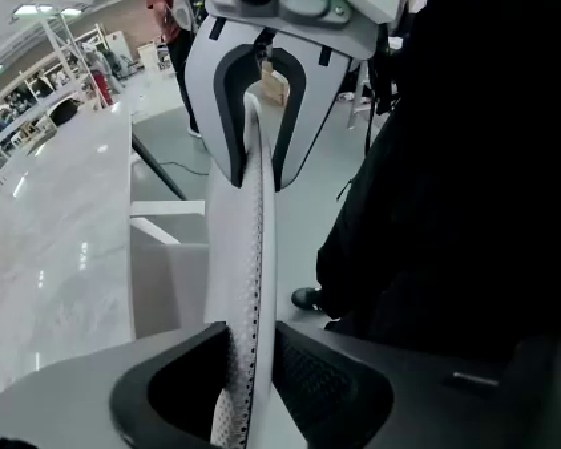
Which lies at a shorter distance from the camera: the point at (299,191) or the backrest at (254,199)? The backrest at (254,199).
